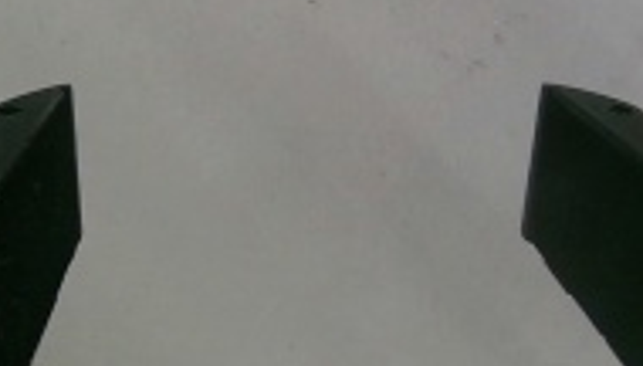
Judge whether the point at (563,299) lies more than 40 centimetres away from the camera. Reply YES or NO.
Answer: NO
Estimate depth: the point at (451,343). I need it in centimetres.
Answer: 21.6 centimetres
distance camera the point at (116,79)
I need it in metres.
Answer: 0.206 metres
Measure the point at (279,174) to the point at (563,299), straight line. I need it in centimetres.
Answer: 8.5 centimetres
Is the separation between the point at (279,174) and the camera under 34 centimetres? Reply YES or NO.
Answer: YES
